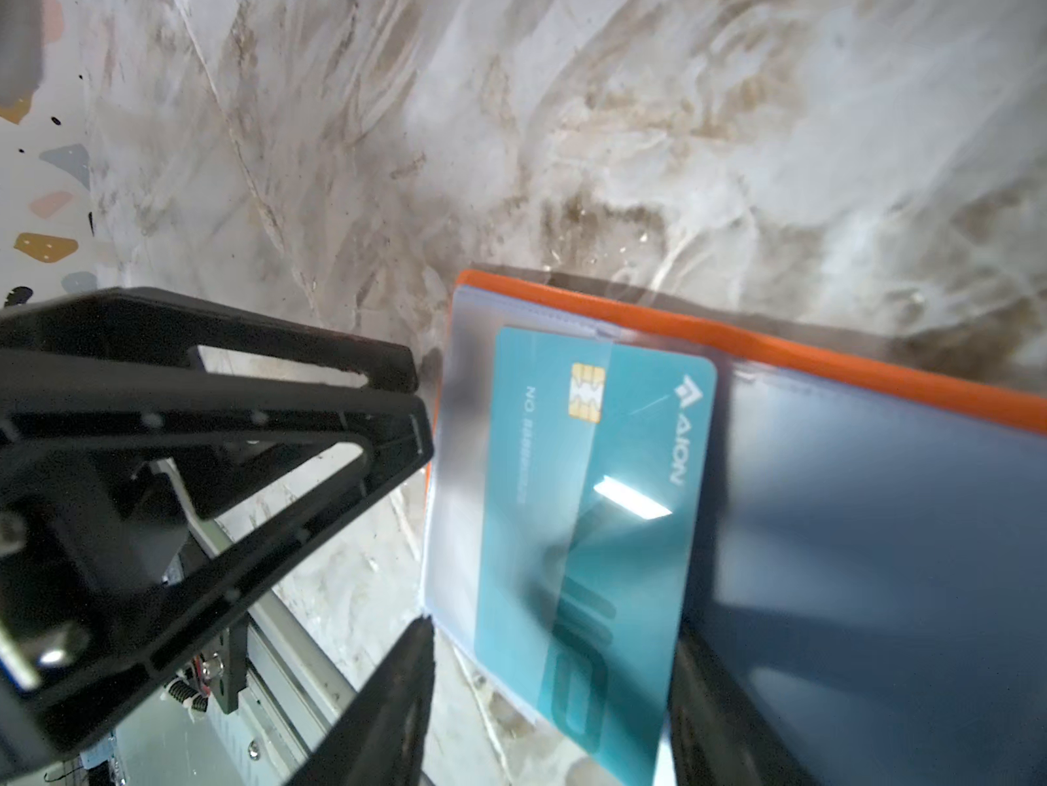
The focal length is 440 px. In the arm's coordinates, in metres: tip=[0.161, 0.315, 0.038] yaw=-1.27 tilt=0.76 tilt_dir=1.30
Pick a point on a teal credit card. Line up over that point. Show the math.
Teal credit card: pixel (596, 509)
Spot straight below the gripper: (566, 625)
Error right in the picture ≈ 0.007 m
Error up in the picture ≈ 0.027 m
Picture right, in the arm's axes = (cos(yaw), sin(yaw)) = (cos(-1.27), sin(-1.27)) = (0.296, -0.955)
Picture up, in the arm's axes = (-sin(yaw), cos(yaw)) = (0.955, 0.296)
Move = error right * picture right + error up * picture up = 0.007 * (0.296, -0.955) + 0.027 * (0.955, 0.296) = (0.028, 0.001) m
Goal = tip + move = (0.161, 0.315) + (0.028, 0.001) = (0.189, 0.316) m
Length of the move = sqrt(0.028^2 + 0.001^2) = 0.028 m
Lined up already (within 0.02 m)? 0.028 >= 0.02, so no
